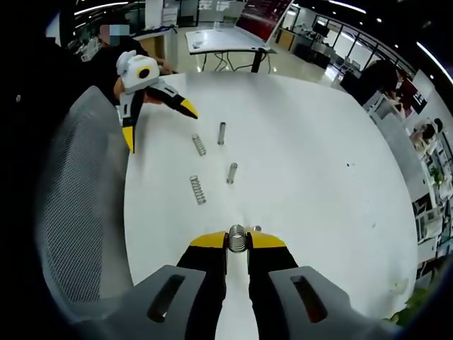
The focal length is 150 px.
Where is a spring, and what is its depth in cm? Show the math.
Position in the image: (195, 184)
Opposite edges: (193, 175), (202, 203)
Span in the image = sqrt((202 - 193)**2 + (203 - 175)**2) = 29 px
Actual span ~ 5.5 cm
Distance from the camera = focal length * actual span / span in the image = 150 * 5.5 / 29 = 28.4 cm
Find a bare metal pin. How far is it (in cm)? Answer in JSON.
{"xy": [230, 180], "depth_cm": 27.2}
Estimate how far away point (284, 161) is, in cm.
32.7
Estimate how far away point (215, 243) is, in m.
0.091
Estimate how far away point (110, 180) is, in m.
0.242
